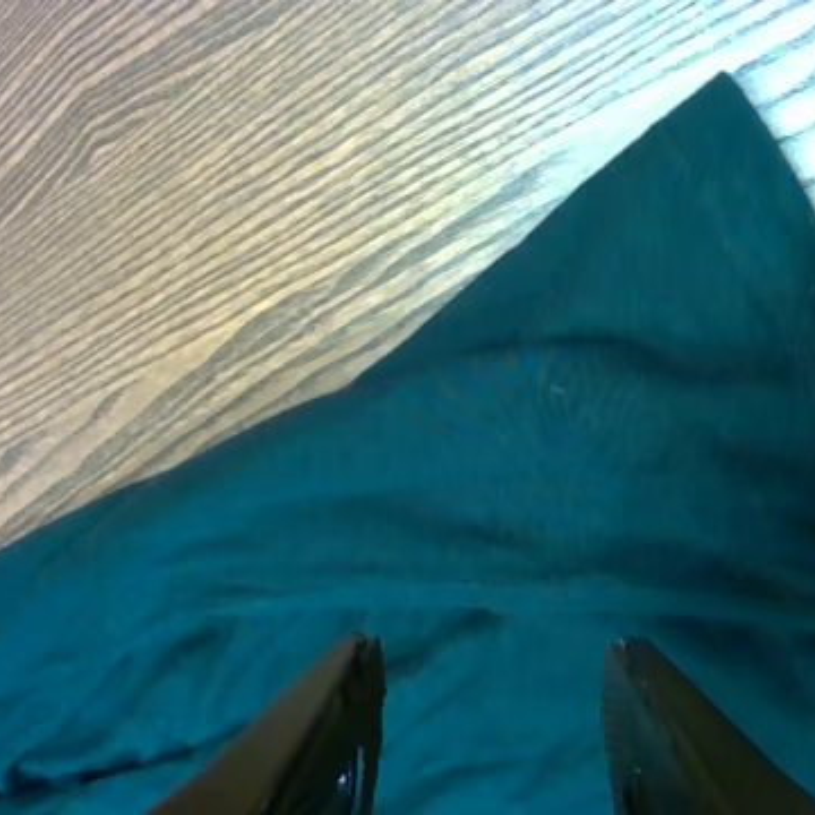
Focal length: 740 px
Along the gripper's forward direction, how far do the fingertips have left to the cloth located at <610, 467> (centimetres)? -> 10.7
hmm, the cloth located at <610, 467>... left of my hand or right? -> right
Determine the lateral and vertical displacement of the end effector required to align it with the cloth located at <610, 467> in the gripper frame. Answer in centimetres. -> right by 3.3, down by 3.0
